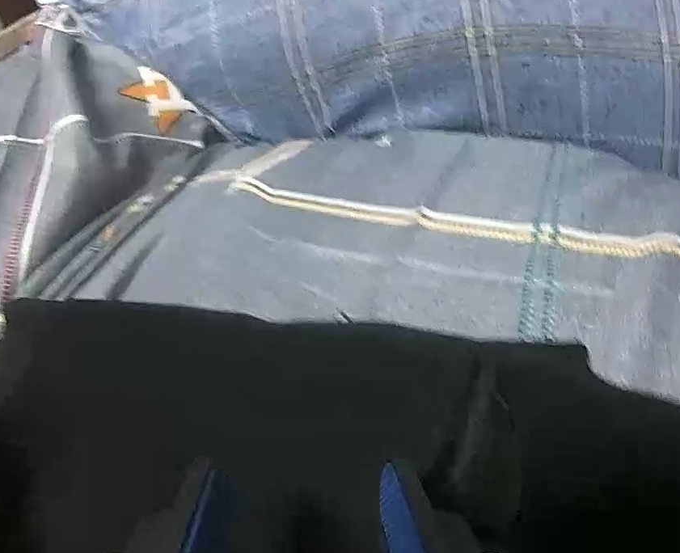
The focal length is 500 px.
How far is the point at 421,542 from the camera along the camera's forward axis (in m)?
0.081

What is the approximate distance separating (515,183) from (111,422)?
27.3cm

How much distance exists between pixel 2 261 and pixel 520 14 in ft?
1.395

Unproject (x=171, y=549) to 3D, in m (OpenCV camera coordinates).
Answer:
(-0.029, 0.047, 0.073)

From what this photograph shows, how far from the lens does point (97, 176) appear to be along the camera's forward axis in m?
0.364

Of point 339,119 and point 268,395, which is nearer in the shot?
point 268,395

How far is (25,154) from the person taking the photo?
357mm

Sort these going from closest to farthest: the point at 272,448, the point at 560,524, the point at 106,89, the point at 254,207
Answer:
the point at 560,524
the point at 272,448
the point at 254,207
the point at 106,89

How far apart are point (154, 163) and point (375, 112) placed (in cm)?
20.4

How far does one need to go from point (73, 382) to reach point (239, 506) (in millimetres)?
109

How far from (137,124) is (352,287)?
30.6 cm

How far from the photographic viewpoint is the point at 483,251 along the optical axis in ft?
0.843

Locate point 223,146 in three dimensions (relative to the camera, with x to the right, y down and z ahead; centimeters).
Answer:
(-11.2, -13.0, 47.4)

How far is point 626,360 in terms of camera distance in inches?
7.27

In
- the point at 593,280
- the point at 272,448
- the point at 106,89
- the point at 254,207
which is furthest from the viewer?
the point at 106,89

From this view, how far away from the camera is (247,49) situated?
42.4cm

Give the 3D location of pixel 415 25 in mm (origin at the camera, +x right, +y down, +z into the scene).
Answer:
(64, -204, 366)

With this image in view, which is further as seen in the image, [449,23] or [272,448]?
[449,23]

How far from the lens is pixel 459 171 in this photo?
333mm

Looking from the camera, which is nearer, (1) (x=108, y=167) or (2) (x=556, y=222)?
(2) (x=556, y=222)

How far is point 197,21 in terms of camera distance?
0.427m

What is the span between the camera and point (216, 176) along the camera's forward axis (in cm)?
41.8

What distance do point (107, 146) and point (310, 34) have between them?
0.650ft
